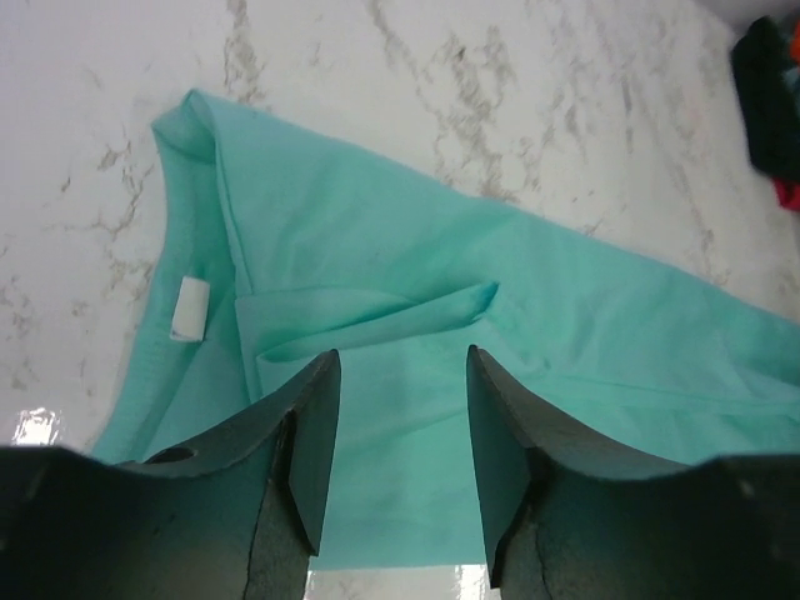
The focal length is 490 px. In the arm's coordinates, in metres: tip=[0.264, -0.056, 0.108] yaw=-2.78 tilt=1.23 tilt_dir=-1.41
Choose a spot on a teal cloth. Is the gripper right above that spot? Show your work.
Teal cloth: pixel (326, 246)
Going straight down, the gripper lands at: (301, 395)
Error right in the image ≈ 0.001 m
Error up in the image ≈ 0.069 m
Image right, in the arm's axes = (cos(yaw), sin(yaw)) = (cos(-2.78), sin(-2.78)) = (-0.935, -0.354)
Image up, in the arm's axes = (-sin(yaw), cos(yaw)) = (0.354, -0.935)
Move = error right · image right + error up · image up = 0.001 · (-0.935, -0.354) + 0.069 · (0.354, -0.935) = (0.023, -0.065) m
Target = tip + move = (0.264, -0.056) + (0.023, -0.065) = (0.287, -0.121) m
Distance to move = √(0.023² + (-0.065)²) = 0.069 m
Lined up (within 0.02 m)? 0.069 ≥ 0.02, so no
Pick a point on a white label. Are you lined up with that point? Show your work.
White label: pixel (193, 296)
Going straight down, the gripper lands at: (301, 395)
Error right in the image ≈ -0.053 m
Error up in the image ≈ 0.041 m
Image right, in the arm's axes = (cos(yaw), sin(yaw)) = (cos(-2.78), sin(-2.78)) = (-0.935, -0.354)
Image up, in the arm's axes = (-sin(yaw), cos(yaw)) = (0.354, -0.935)
Move = error right · image right + error up · image up = -0.053 · (-0.935, -0.354) + 0.041 · (0.354, -0.935) = (0.064, -0.020) m
Target = tip + move = (0.264, -0.056) + (0.064, -0.020) = (0.328, -0.076) m
Distance to move = √(0.064² + (-0.020)²) = 0.067 m
Lined up (within 0.02 m)? 0.067 ≥ 0.02, so no
